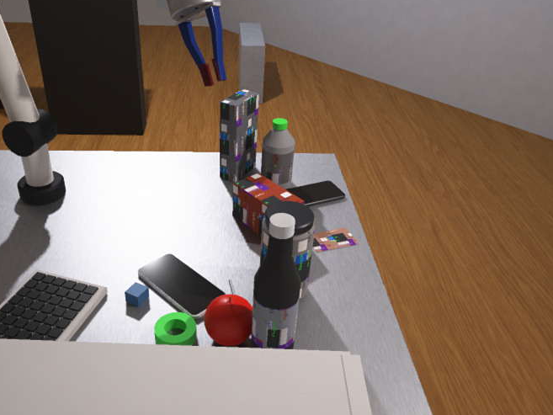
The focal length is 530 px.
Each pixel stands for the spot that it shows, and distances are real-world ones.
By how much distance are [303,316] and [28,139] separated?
588mm

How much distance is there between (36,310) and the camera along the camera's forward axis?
0.773 meters

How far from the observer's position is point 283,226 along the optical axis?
621mm

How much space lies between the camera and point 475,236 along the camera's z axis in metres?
2.418

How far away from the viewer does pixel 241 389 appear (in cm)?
36.7

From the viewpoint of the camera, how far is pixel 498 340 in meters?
1.895

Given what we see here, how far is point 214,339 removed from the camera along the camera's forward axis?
0.742 meters

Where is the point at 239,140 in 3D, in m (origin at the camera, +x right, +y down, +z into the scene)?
(-0.078, -0.140, 1.104)

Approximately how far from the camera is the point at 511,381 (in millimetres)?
1747

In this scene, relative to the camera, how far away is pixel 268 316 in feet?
2.227

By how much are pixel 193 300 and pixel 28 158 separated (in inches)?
17.58

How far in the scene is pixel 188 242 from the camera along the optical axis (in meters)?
0.960

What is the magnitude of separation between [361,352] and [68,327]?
1.388 feet

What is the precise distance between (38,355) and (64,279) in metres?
0.481

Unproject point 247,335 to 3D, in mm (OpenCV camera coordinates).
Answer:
(-41, 178, 741)

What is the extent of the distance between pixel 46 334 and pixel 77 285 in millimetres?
102

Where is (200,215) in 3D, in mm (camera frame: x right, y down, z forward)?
(-148, 16, 1034)

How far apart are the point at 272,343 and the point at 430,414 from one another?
220mm
